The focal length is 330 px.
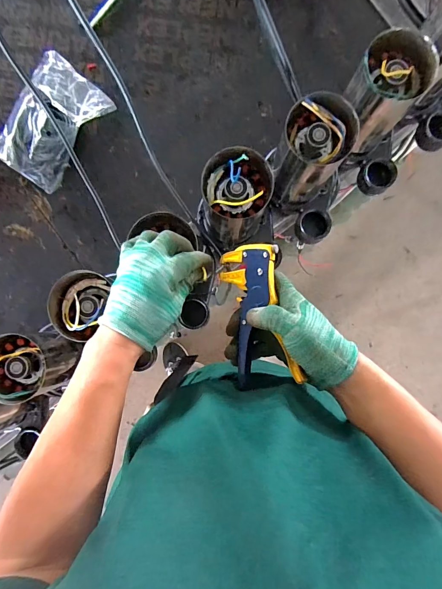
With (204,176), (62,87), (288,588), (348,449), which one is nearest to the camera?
(288,588)

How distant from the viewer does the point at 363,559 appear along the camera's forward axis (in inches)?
6.82

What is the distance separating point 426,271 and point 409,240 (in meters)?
0.15

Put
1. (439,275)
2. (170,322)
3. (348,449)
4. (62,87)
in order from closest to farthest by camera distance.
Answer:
(348,449) → (170,322) → (62,87) → (439,275)

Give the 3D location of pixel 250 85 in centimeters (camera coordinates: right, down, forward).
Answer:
(5.1, -36.5, 62.5)

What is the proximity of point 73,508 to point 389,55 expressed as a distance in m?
0.66

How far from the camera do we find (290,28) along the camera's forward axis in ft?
2.10

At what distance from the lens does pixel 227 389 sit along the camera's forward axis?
378 millimetres

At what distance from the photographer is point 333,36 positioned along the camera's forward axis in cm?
62.9

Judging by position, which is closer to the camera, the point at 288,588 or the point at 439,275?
the point at 288,588

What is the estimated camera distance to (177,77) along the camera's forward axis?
2.057 feet

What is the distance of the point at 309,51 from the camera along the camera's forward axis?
63.3cm

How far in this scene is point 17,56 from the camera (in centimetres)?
63.1

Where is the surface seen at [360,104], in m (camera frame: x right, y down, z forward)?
(0.188, -0.255, 0.483)

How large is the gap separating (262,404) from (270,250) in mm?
172

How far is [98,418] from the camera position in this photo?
0.33 metres

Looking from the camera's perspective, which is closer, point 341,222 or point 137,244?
point 137,244

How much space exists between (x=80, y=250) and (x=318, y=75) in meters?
0.51

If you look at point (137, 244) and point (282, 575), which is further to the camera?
point (137, 244)

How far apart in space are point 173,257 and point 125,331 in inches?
3.81

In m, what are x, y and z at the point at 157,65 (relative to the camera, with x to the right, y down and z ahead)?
(-0.115, -0.403, 0.627)

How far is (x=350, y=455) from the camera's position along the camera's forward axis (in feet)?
0.93

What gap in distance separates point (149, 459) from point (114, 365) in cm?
10.1
